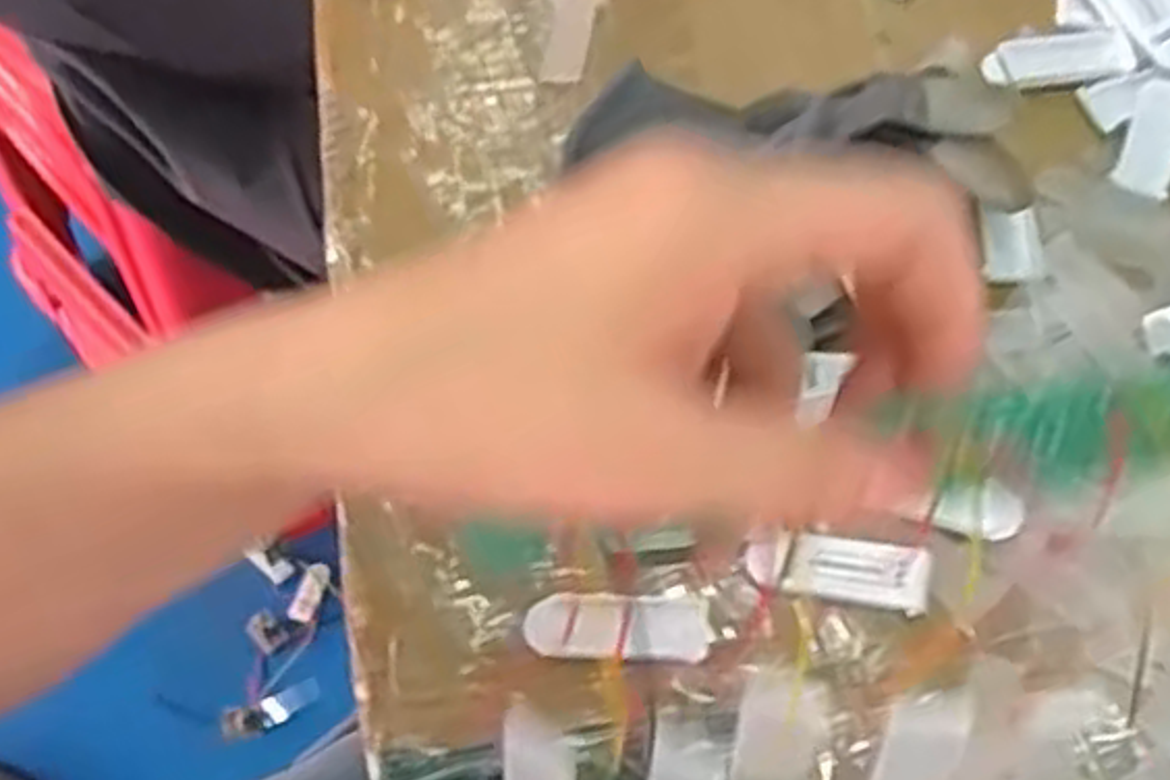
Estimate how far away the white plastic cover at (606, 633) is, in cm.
42.1
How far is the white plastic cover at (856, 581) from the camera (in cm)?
42.0
